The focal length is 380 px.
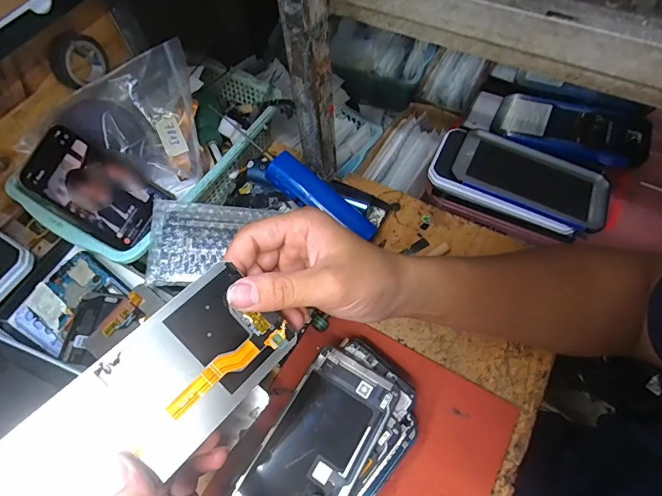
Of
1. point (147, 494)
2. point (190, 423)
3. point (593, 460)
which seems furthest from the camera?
point (593, 460)

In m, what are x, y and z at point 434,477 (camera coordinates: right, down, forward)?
(0.087, 0.192, 0.321)

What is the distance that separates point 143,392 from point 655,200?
57.1cm

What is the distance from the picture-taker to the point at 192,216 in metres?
0.381

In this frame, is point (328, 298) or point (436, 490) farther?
point (436, 490)

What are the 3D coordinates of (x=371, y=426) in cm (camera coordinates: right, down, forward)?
(3.1, 13.8, 29.6)

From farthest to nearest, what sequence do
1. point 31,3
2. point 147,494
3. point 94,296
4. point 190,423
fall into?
point 94,296, point 31,3, point 190,423, point 147,494

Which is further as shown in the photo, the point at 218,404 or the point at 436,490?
the point at 436,490

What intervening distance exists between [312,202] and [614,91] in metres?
0.265

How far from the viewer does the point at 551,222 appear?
42.8 cm

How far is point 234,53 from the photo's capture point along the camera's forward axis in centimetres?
72.1

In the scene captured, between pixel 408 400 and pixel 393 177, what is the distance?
36.9cm

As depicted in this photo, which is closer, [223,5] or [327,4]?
[327,4]

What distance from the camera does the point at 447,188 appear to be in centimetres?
46.2

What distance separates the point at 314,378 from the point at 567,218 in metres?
0.324

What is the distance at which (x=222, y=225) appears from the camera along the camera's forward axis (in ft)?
1.267

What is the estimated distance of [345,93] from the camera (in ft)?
2.188

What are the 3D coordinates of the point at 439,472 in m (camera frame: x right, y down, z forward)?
(0.091, 0.188, 0.323)

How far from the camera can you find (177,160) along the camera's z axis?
0.429 meters

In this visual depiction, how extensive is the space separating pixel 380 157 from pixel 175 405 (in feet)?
1.553

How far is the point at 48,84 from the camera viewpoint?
0.404 metres

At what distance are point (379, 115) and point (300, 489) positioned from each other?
1.982 feet

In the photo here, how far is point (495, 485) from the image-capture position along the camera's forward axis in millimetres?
319
